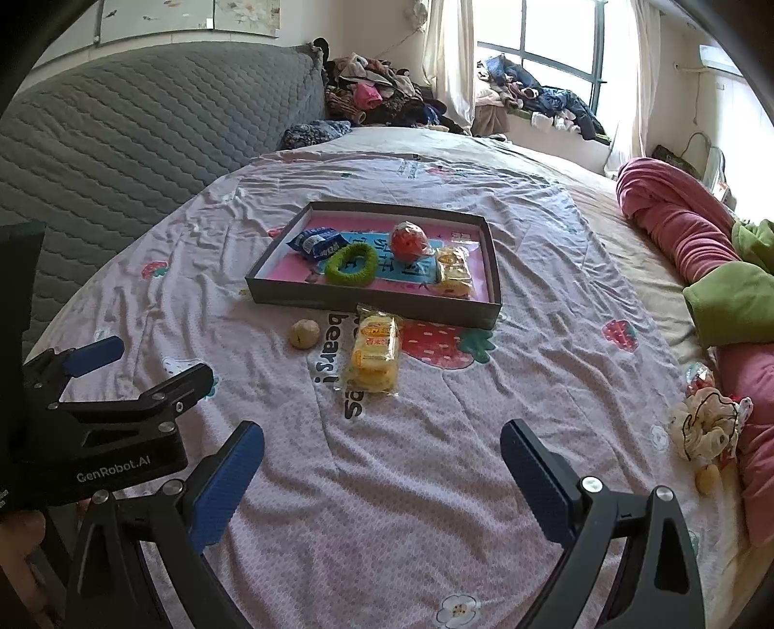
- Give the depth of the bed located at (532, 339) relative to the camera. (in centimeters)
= 30.2
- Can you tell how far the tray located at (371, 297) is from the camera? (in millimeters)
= 322
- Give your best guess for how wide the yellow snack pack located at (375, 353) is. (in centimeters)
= 4.2
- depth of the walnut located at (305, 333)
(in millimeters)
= 293
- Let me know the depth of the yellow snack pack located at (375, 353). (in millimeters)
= 256
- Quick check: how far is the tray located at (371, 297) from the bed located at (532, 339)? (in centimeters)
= 18.6
